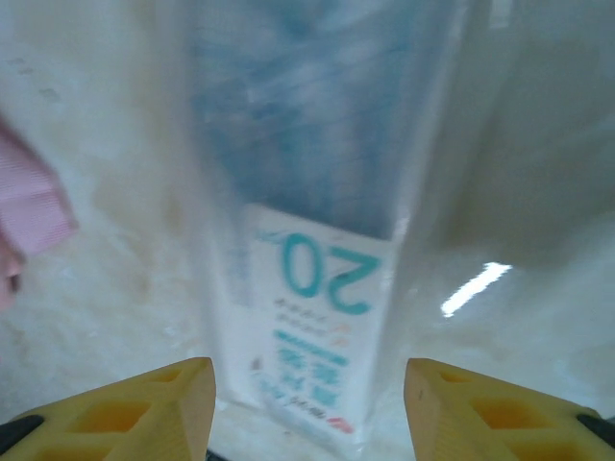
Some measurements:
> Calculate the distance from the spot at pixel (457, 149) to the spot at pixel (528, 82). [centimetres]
2.0 centimetres
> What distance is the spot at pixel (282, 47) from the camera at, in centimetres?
9.4 centimetres
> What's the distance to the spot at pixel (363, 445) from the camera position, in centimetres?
18.0 centimetres
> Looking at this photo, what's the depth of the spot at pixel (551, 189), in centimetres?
8.6 centimetres
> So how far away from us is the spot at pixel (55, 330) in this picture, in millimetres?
268 millimetres
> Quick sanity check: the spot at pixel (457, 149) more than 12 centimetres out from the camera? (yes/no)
No
